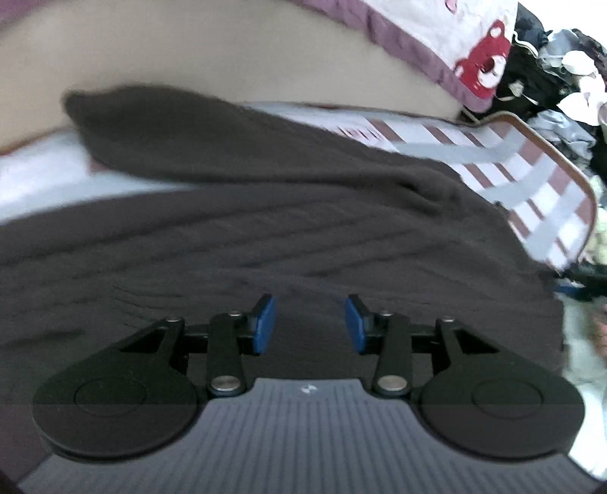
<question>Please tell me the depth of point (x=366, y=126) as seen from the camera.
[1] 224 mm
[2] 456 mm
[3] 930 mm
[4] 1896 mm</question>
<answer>2</answer>
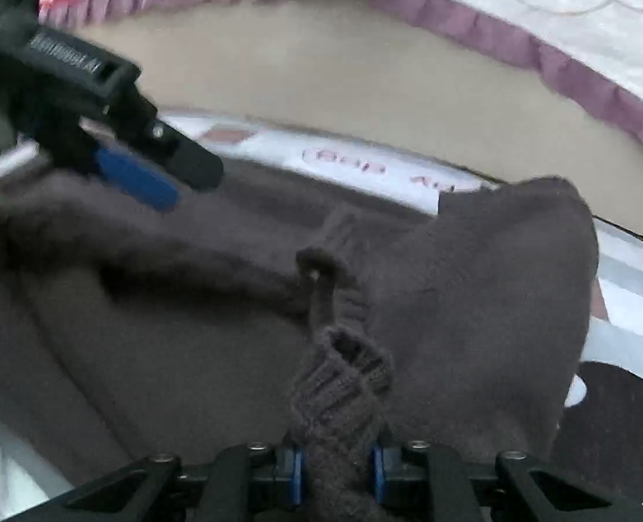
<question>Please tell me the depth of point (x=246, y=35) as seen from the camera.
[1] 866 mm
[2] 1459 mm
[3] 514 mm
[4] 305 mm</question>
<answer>3</answer>
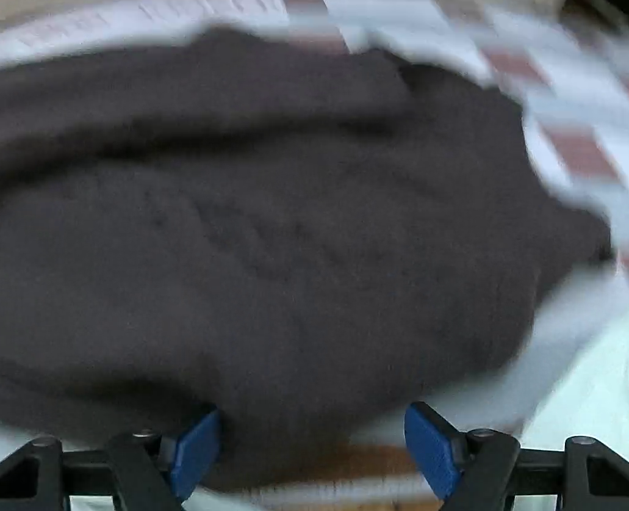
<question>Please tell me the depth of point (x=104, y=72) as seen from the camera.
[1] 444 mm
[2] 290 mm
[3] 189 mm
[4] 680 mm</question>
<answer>2</answer>
